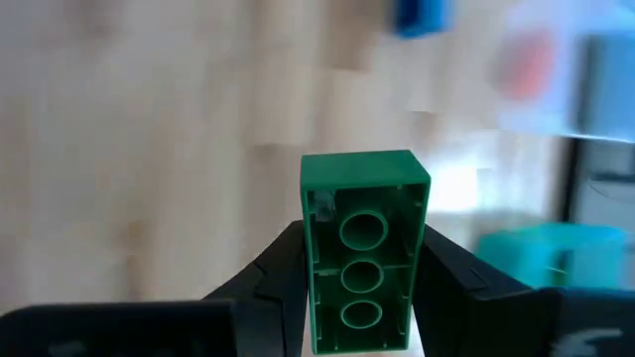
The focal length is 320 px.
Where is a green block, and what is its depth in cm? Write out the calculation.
Location: (364, 187)
Edge pixels: (308, 254), (418, 249)
Size in the image = sqrt((418 - 308)^2 + (254 - 249)^2) = 110 px
True size: about 2.8 cm
Depth = focal length * true size / size in the image = 320 * 2.8 / 110 = 8.1 cm
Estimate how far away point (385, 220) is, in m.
0.082
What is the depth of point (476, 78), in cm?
28.0
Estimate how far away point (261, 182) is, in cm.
18.5
